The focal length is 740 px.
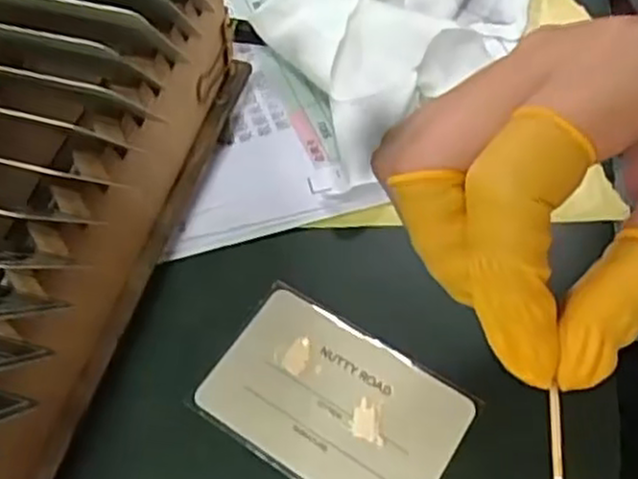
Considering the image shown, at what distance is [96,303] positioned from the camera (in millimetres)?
251

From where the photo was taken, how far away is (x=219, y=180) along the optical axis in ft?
1.019

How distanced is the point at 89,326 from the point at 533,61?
0.163m

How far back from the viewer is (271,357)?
0.270m

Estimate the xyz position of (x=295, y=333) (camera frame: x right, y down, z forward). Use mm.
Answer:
(-9, 34, 274)

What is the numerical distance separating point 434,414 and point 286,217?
97 mm

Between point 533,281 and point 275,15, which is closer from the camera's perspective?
point 533,281

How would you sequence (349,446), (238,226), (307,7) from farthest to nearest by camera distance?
(307,7)
(238,226)
(349,446)

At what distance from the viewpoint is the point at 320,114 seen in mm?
330

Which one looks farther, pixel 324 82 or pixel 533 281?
pixel 324 82

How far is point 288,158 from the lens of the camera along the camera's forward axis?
0.317 meters

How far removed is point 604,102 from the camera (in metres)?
0.162

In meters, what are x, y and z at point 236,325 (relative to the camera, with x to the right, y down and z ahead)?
(-0.031, 0.032, 0.278)

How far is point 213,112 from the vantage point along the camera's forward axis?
1.004ft

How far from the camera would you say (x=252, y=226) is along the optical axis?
11.72 inches

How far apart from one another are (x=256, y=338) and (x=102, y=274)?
61 mm

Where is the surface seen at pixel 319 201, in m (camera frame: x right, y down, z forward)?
(0.000, -0.016, 0.303)

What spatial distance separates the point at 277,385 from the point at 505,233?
0.418 ft

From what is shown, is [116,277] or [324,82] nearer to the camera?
[116,277]

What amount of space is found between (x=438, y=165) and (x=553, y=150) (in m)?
0.027

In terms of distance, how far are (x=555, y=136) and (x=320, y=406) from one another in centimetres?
13.7

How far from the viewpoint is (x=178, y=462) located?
0.248 m

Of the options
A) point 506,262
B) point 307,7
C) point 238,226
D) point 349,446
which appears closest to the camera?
point 506,262
